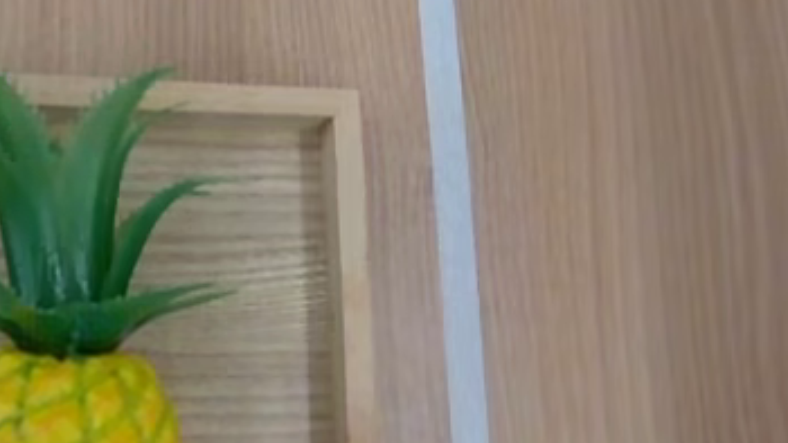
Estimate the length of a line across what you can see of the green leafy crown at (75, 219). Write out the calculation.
Physical size ≈ 5.2 cm
Edge pixels: (68, 354), (82, 114)
Apparent size = √((82 - 68)² + (354 - 114)²) = 240 px
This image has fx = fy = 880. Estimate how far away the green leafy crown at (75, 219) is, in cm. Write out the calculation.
Distance from the camera = focal length · physical size / apparent size = 880 · 5.2 / 240 = 19.1 cm
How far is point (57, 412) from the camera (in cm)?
17.3
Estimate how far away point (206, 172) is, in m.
0.241
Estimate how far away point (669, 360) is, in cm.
27.5
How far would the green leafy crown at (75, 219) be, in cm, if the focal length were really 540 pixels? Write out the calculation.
Distance from the camera = focal length · physical size / apparent size = 540 · 5.2 / 240 = 11.7 cm
